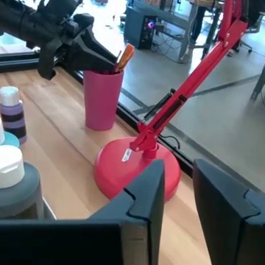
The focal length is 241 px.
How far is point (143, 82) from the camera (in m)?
2.73
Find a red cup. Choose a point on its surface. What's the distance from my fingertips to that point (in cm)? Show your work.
Where the fingertips would meet: pixel (184, 170), depth ≈ 10.9 cm
Red cup: pixel (104, 97), depth ≈ 45.0 cm
Ahead = object depth - fingertip depth = 45.0 - 10.9 = 34.1 cm
Right of the fingertips ≈ -11.6 cm
Down from the fingertips ≈ -8.0 cm
Total distance = sqrt(ahead^2 + right^2 + down^2) = sqrt(34.1^2 + (-11.6)^2 + (-8.0)^2) = 36.9 cm
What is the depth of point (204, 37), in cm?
378.9
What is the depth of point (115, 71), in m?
0.45
